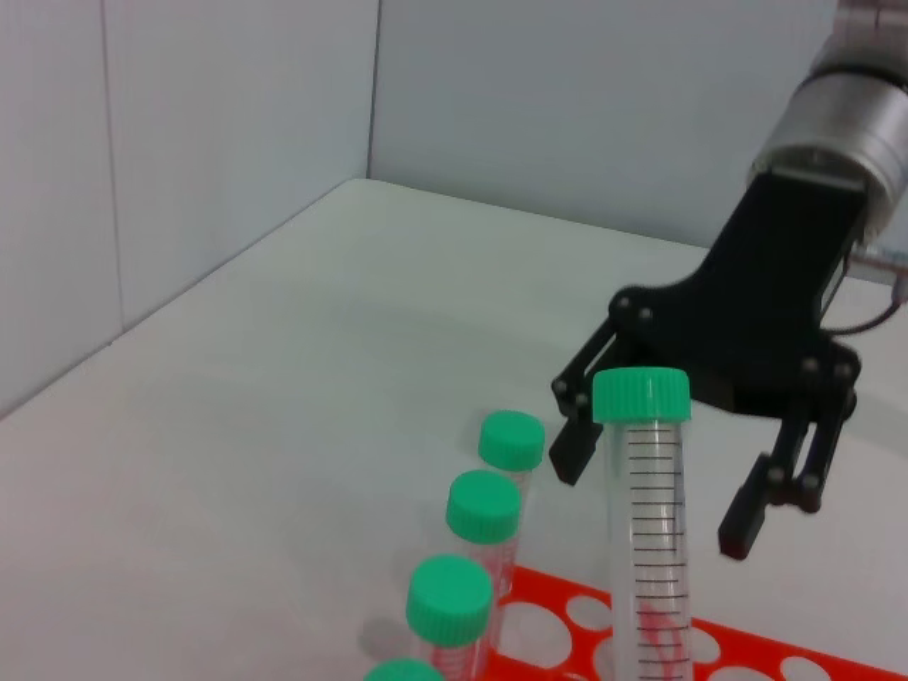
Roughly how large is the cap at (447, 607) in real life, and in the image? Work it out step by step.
Actual size ~ 2.2 cm
Edge pixels: (441, 646), (457, 556)
Size in pixels = sqrt((457 - 441)**2 + (646 - 556)**2) = 91 px
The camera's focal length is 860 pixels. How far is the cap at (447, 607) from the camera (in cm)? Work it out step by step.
Depth = focal length * actual size / size in pixels = 860 * 2.2 / 91 = 20.8 cm
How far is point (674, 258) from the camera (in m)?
0.744
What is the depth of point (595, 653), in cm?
28.7
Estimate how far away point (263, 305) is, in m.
0.574
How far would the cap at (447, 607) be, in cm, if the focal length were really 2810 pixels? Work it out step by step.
Depth = focal length * actual size / size in pixels = 2810 * 2.2 / 91 = 67.9 cm
